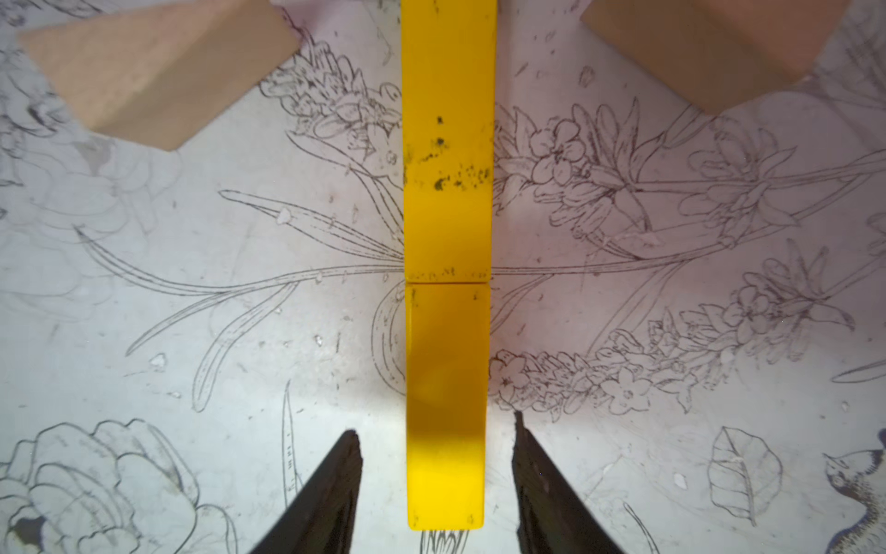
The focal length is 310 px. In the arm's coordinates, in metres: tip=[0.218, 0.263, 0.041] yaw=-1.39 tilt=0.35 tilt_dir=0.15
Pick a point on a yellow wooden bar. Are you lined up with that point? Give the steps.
Yellow wooden bar: pixel (447, 27)
Going straight down, the gripper lands at: (438, 414)
Error right in the image ≈ 0.001 m
Error up in the image ≈ 0.121 m
Image right, in the arm's axes = (cos(yaw), sin(yaw)) = (cos(-1.39), sin(-1.39)) = (0.180, -0.984)
Image up, in the arm's axes = (-sin(yaw), cos(yaw)) = (0.984, 0.180)
Move = error right * image right + error up * image up = 0.001 * (0.180, -0.984) + 0.121 * (0.984, 0.180) = (0.119, 0.021) m
New position = tip + move = (0.218, 0.263) + (0.119, 0.021) = (0.337, 0.284) m
Distance to move = sqrt(0.119^2 + 0.021^2) = 0.121 m
Lined up (within 0.02 m)? 0.121 >= 0.02, so no
